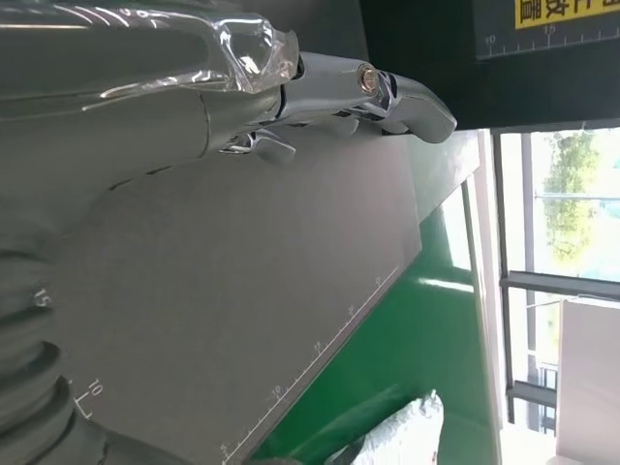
Q1. I'd like the distance from the camera to point 502,255. A rough figure will do.
A1. 350cm

Q2. Straight-line distance, point 540,82 to point 560,229? A rough figure will do.
A2. 332cm

Q3. Need to know how much deeper point 560,229 is than point 114,295. A rough figure will do.
A3. 289cm

Q4. How far from the camera would you say point 503,289 is? A rough figure will do.
A4. 358cm

